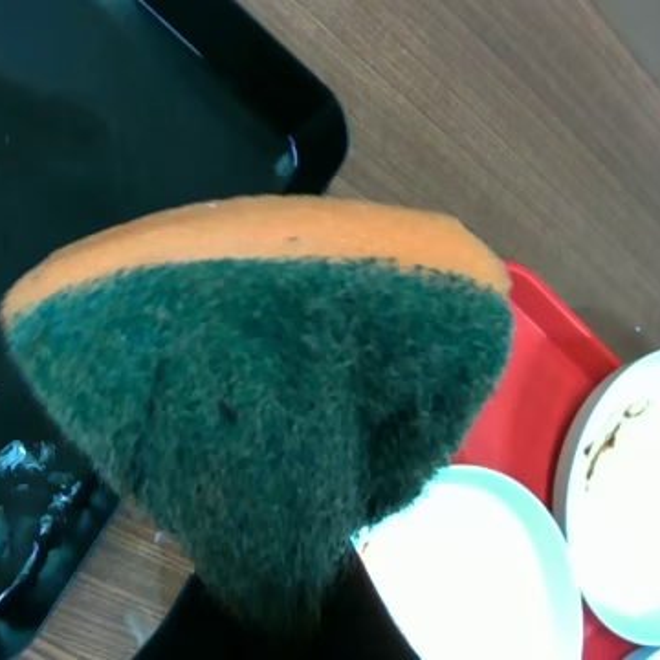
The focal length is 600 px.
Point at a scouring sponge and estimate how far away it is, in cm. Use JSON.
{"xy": [259, 340], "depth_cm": 5.9}
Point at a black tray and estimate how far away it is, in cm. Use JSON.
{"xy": [35, 120], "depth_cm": 25.0}
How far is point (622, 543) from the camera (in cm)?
37.6
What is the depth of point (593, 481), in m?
0.363
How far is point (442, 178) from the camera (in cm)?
34.6
